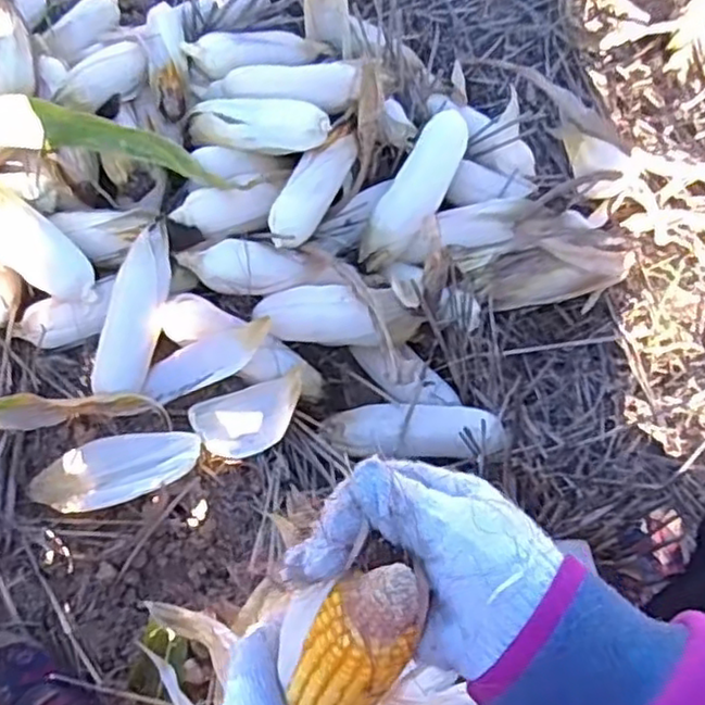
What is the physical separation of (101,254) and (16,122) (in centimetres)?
18.5

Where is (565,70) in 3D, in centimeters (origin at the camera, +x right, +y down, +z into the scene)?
(30.7, -40.8, 111.0)

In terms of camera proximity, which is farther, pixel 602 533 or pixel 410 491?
pixel 602 533

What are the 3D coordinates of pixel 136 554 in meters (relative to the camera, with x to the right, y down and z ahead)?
(-0.226, 0.211, 0.749)

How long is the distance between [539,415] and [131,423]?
18.65 inches

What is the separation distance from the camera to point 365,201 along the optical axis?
91.2cm

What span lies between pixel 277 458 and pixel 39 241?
363 mm

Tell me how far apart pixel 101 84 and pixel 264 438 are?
19.24 inches

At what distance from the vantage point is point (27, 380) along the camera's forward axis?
829 millimetres

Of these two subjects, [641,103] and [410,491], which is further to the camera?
[641,103]

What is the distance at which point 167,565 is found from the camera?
29.86 inches

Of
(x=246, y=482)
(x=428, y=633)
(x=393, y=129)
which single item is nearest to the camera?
(x=428, y=633)

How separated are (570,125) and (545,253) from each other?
6.69 inches

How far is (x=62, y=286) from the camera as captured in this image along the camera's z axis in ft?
2.705

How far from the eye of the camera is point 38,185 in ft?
2.766

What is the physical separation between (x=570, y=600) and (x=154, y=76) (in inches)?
34.64

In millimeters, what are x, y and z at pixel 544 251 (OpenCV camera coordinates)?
(228, -119, 903)

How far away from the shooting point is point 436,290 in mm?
804

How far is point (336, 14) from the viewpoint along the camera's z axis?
1.045 meters

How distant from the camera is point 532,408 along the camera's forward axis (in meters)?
0.876

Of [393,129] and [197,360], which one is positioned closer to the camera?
[197,360]

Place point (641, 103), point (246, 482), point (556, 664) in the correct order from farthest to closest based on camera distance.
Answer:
1. point (641, 103)
2. point (246, 482)
3. point (556, 664)

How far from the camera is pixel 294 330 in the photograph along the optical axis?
885 mm
